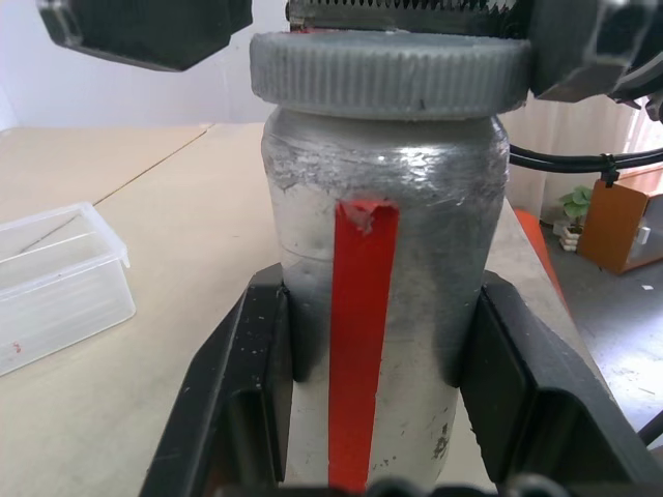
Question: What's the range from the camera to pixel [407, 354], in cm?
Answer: around 7.4 centimetres

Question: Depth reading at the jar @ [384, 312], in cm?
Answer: around 6.7 centimetres

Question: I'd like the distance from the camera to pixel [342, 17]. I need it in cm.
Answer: around 6.5 centimetres

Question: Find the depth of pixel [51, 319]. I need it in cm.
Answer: around 21.9 centimetres

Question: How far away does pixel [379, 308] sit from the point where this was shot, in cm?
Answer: around 6.7 centimetres

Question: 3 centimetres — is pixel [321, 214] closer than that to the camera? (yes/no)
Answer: no

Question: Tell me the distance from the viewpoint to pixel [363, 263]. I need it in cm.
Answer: around 6.4 centimetres

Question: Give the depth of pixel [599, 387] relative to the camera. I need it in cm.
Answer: around 6.2 centimetres

